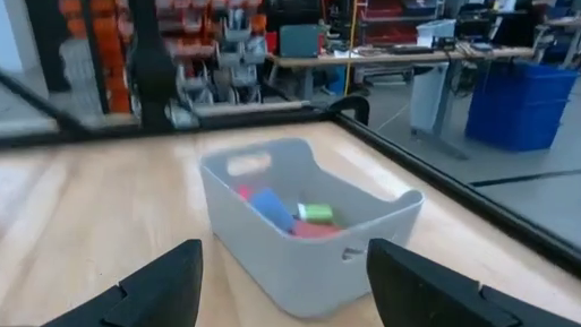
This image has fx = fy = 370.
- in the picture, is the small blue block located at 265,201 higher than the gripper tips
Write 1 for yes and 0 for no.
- 1
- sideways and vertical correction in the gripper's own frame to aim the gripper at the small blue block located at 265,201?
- 0.7 cm right, 9.0 cm down
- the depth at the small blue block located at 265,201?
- 38.8 cm
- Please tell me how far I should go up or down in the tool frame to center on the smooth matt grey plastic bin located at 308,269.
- 8.7 cm down
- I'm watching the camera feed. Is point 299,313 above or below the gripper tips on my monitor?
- below
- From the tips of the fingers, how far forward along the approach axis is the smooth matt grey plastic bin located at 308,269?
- 12.8 cm
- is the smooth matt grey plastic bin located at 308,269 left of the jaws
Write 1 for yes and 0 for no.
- 0
